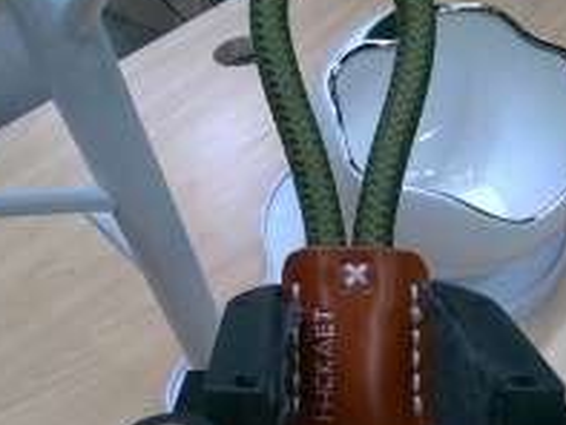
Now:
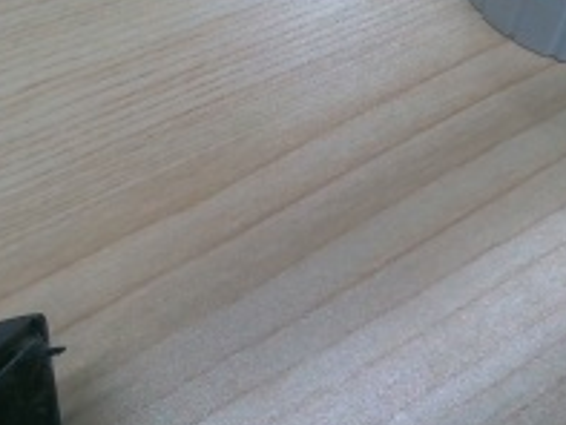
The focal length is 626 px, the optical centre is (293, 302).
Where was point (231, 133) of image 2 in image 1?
out of view
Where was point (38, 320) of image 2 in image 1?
on the gripper
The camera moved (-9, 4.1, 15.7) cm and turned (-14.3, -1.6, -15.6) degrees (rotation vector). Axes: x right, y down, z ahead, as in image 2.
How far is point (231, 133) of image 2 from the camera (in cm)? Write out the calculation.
In image 1: out of view, so can't triangulate
Estimated depth: about 12.5 cm
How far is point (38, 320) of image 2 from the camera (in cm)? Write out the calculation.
In image 1: it moves with the camera, so can't triangulate
Estimated depth: about 8.2 cm
